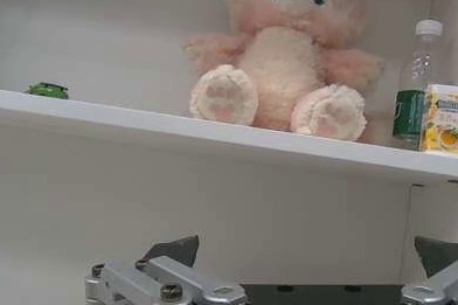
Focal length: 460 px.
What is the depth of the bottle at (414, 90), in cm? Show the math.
Actual size ≈ 15.6 cm
Opposite edges: (402, 142), (431, 20)
Size in pixels = √((431 − 402)² + (142 − 20)²) = 125 px
Distance = focal length × actual size ÷ size in pixels = 460 × 15.6 ÷ 125 = 57.4 cm
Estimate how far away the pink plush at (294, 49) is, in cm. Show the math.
Actual size ≈ 22.6 cm
Opposite edges: (201, 35), (381, 62)
Size in pixels = √((381 − 201)² + (62 − 35)²) = 182 px
Distance = focal length × actual size ÷ size in pixels = 460 × 22.6 ÷ 182 = 57.1 cm
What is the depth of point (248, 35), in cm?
59.5
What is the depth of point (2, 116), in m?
0.52
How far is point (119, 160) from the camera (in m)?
0.67
